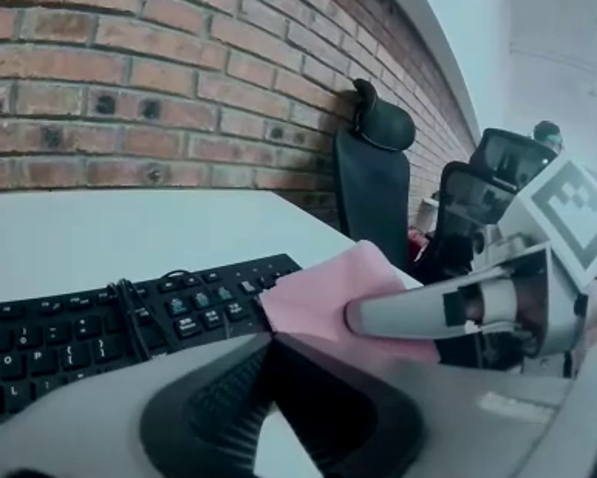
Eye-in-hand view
Okay, pixel <228, 322> versus pixel <107, 167>: which one's closer to the camera? It's pixel <228, 322>.
Estimate the camera's range to pixel <458, 102>. [m] About 1.258 m.
From the camera, how far is pixel <348, 220>, in m? Close to 0.528 m.
Depth to pixel <234, 237>, please. [m] Depth: 0.327 m.
Which of pixel <200, 184> and pixel <450, 355> is the camera farther from? Pixel <200, 184>, it's more distant.
How far is pixel <107, 167> to pixel <458, 102>, in m? Just about 1.841 m.
